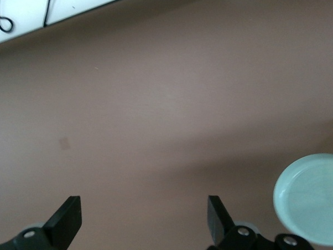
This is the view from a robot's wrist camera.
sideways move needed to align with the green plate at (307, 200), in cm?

right: 30.1

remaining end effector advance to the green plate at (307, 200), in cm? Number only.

23.9

